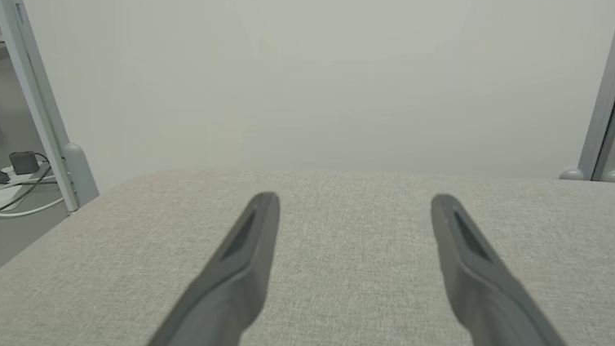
In camera coordinates, the surface at [66, 142] has a depth of 938 millimetres.
Looking through the camera, the surface at [458, 186] is about 388 millimetres away.
From the viewpoint of this photo, the surface at [448, 162] is 701 millimetres away.
The depth at the surface at [493, 15] is 572 millimetres.
The front-to-back separation from the surface at [135, 266] back to the surface at [238, 184] is 121 millimetres.
The actual distance between the surface at [493, 15] and the surface at [66, 142] is close to 892 millimetres.
